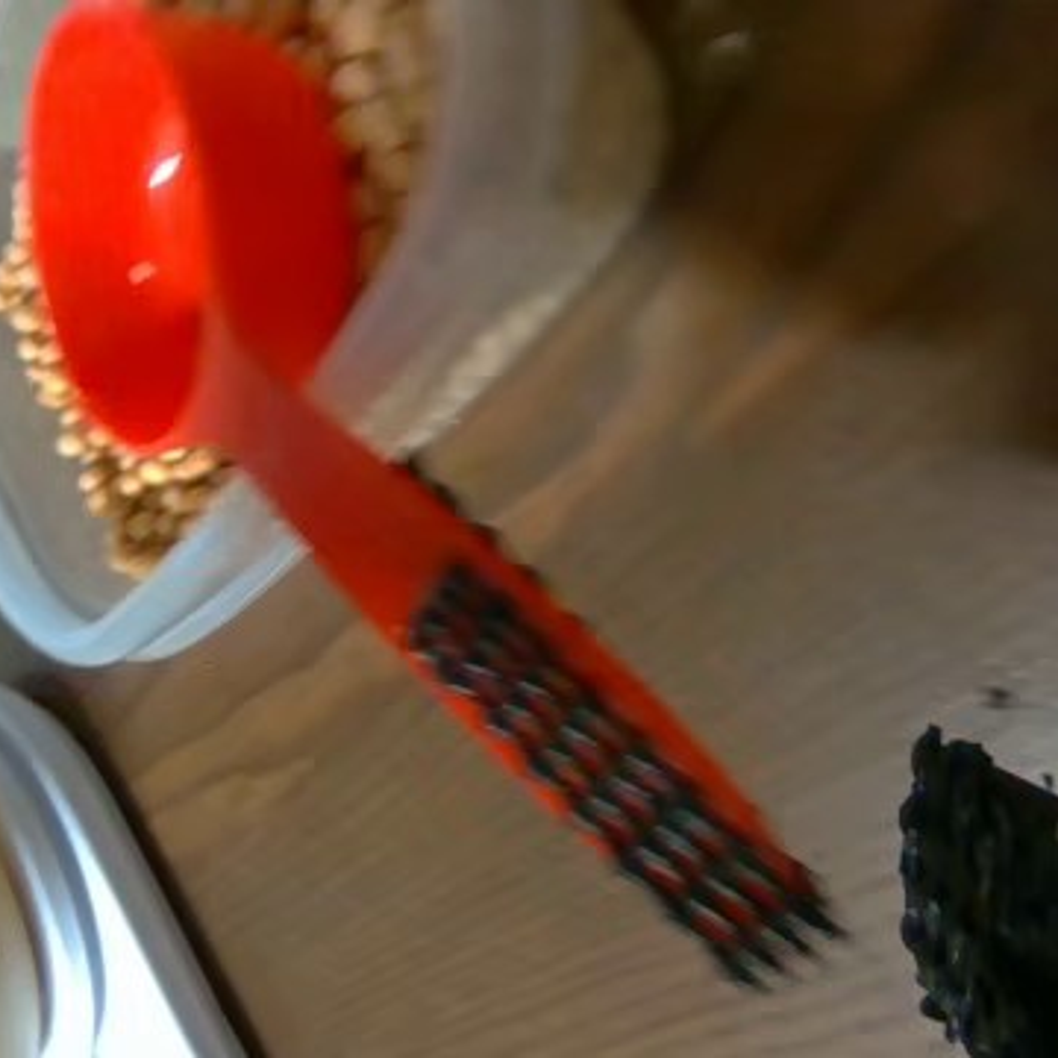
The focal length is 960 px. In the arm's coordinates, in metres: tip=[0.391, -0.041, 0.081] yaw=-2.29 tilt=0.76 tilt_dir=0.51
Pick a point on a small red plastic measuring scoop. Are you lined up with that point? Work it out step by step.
Small red plastic measuring scoop: at (221, 218)
Going straight down, the gripper lands at: (768, 651)
Error right in the picture ≈ -0.045 m
Error up in the picture ≈ 0.067 m
Picture right, in the arm's axes = (cos(yaw), sin(yaw)) = (cos(-2.29), sin(-2.29)) = (-0.659, -0.752)
Picture up, in the arm's axes = (-sin(yaw), cos(yaw)) = (0.752, -0.659)
Move = error right × picture right + error up × picture up = -0.045 × (-0.659, -0.752) + 0.067 × (0.752, -0.659) = (0.080, -0.010) m
New position = tip + move = (0.391, -0.041) + (0.080, -0.010) = (0.471, -0.051) m
Length of the move = √(0.080² + (-0.010)²) = 0.081 m
Lined up (within 0.02 m)? 0.081 ≥ 0.02, so no
